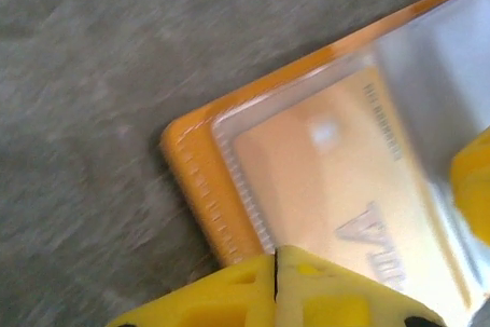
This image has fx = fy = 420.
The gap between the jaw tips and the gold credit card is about 3 centimeters.
